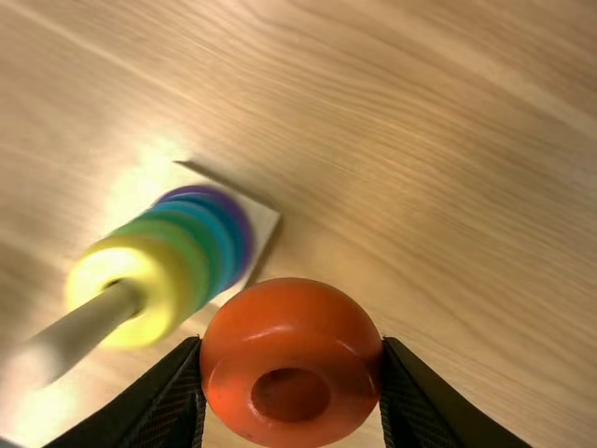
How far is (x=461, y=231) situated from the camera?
0.274 meters

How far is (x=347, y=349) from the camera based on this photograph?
75mm

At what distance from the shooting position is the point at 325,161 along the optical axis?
26.8 cm

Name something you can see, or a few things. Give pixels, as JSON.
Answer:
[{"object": "orange ring", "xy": [284, 318]}]

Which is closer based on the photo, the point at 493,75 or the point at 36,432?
the point at 493,75

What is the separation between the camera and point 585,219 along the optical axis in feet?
0.882

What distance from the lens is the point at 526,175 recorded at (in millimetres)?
264

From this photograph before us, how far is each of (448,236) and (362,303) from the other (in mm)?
84

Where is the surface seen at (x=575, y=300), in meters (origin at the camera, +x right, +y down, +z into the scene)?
(0.222, 0.058, 0.281)

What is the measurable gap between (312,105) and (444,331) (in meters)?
0.205

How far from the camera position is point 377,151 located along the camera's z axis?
26.5 centimetres

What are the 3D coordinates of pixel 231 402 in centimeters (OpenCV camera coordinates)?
(-1.4, 4.0, 8.0)

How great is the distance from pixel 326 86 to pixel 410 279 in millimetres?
159

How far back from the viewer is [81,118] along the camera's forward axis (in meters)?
0.268

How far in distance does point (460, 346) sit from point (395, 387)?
0.823 ft

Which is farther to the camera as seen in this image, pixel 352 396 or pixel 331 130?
pixel 331 130

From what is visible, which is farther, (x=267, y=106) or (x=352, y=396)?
(x=267, y=106)

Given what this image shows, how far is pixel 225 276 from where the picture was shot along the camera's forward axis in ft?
0.682
